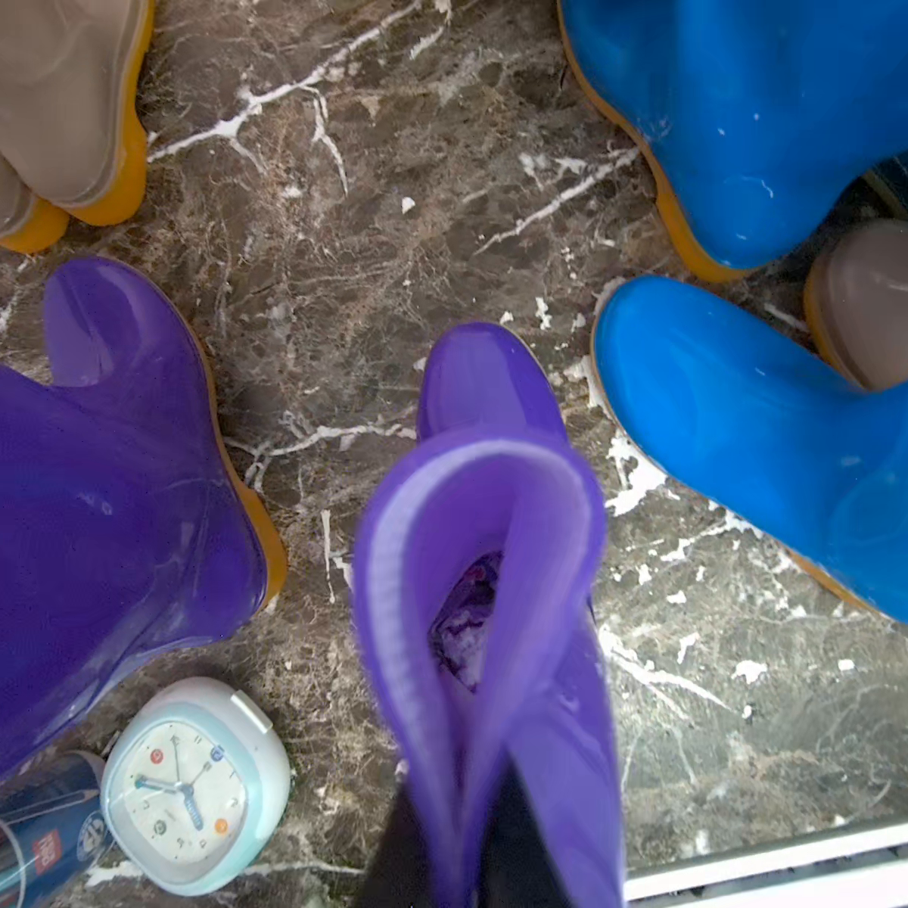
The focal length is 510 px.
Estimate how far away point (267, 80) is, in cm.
36.5
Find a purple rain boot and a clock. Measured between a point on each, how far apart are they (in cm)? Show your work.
Purple rain boot: pixel (3, 534), depth ≈ 16.1 cm
Clock: pixel (195, 780), depth ≈ 29.6 cm
Difference across the image ≈ 15.5 cm
Depth difference = 29.6 − 16.1 = 13.5 cm
Distance = √(difference across the image² + depth difference²) = √(15.5² + 13.5²) = 20.6 cm
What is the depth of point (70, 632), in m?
0.18
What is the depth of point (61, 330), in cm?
31.3
